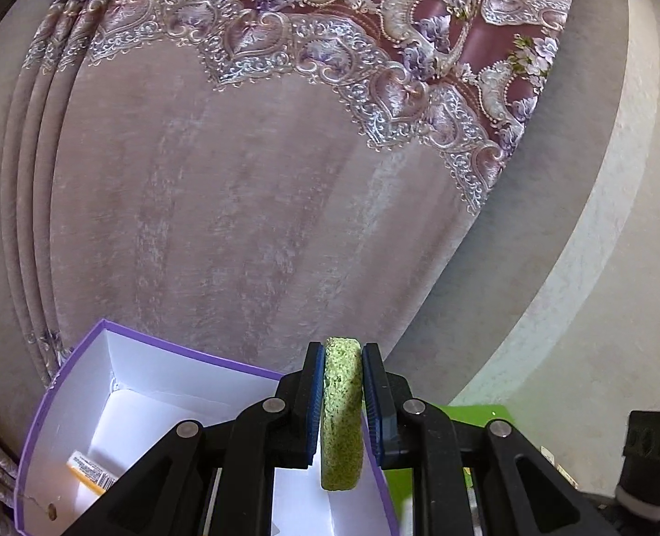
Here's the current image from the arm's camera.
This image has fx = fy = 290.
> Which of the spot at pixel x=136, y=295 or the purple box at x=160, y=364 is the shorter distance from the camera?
The purple box at x=160, y=364
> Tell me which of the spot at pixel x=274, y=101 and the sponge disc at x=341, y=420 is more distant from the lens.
The spot at pixel x=274, y=101
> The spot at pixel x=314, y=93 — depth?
41.0 cm
